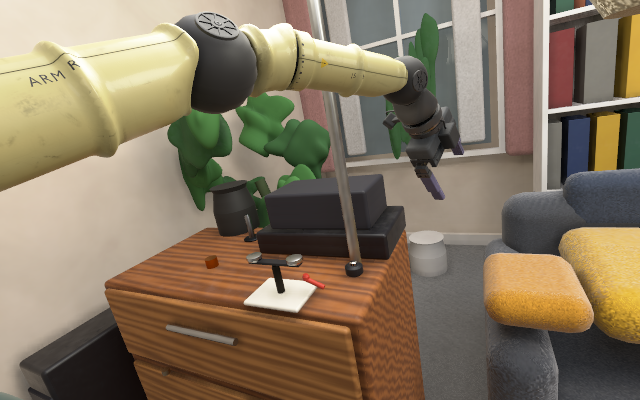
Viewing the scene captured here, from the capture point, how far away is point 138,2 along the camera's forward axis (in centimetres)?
154.1

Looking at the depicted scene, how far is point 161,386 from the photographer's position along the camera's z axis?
1.108m

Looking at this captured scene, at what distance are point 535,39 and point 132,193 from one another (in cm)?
247.3

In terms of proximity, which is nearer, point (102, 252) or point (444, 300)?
point (102, 252)

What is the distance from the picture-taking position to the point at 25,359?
3.539 feet

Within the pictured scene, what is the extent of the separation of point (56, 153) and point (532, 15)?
2642 mm

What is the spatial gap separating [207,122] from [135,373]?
1.034 meters

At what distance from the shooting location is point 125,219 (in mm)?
1447

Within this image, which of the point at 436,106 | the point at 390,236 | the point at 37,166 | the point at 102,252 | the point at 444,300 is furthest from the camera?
the point at 444,300

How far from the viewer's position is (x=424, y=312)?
6.676 feet

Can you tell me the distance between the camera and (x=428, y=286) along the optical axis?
2.300 metres

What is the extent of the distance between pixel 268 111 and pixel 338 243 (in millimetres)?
1157

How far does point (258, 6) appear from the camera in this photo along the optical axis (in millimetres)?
2391

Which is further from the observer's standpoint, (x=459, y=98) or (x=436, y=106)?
(x=459, y=98)

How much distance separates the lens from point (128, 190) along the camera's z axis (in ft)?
4.802

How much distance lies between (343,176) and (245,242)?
601 millimetres

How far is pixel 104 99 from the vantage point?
0.228m

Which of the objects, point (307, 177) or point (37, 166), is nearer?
point (37, 166)

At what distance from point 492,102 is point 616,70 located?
749mm

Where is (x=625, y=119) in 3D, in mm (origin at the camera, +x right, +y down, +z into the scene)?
(1704, -449, 1756)

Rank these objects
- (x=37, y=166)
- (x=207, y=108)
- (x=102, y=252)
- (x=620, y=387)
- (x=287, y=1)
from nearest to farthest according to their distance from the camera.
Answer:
(x=37, y=166) < (x=207, y=108) < (x=620, y=387) < (x=102, y=252) < (x=287, y=1)

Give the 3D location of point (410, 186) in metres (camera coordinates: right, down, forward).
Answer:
(0.851, -0.127, 2.959)

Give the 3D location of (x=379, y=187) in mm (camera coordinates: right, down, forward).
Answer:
(186, -39, 985)
